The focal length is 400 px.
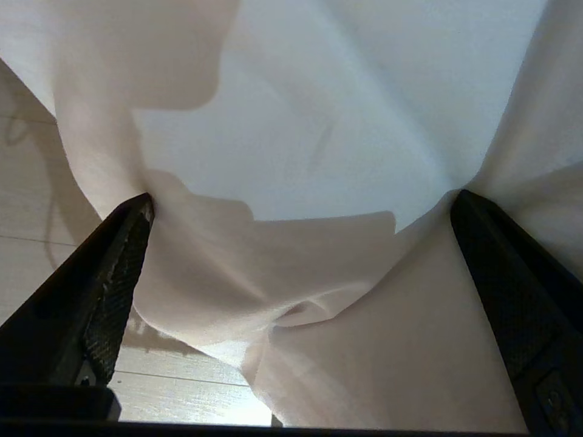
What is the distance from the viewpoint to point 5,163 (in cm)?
60.3

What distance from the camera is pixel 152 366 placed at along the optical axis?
0.643m

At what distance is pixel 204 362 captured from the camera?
25.68 inches

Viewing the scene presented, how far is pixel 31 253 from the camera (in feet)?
2.019

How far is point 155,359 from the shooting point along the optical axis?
64.3 cm

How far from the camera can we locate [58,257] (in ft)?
2.041

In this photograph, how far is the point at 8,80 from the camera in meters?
0.603

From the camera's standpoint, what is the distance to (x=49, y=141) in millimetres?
611
